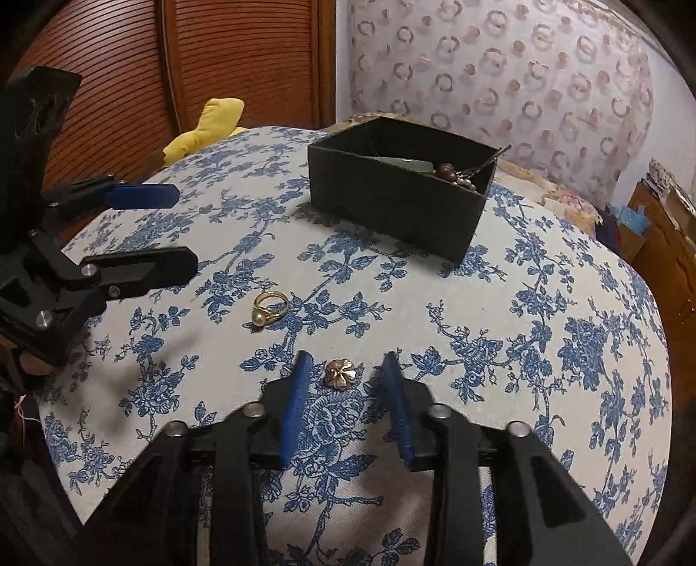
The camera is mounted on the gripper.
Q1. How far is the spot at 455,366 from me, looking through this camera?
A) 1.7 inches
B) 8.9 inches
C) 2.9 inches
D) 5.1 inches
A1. D) 5.1 inches

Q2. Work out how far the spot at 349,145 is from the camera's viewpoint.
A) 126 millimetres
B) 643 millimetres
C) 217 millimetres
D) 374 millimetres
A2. C) 217 millimetres

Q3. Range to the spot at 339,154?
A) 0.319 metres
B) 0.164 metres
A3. B) 0.164 metres

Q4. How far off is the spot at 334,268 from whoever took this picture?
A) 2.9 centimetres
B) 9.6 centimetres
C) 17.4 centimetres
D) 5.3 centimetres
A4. C) 17.4 centimetres

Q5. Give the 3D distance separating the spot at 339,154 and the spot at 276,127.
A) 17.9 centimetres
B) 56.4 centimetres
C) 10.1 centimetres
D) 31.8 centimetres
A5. D) 31.8 centimetres

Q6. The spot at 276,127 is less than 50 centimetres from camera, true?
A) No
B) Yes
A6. B) Yes

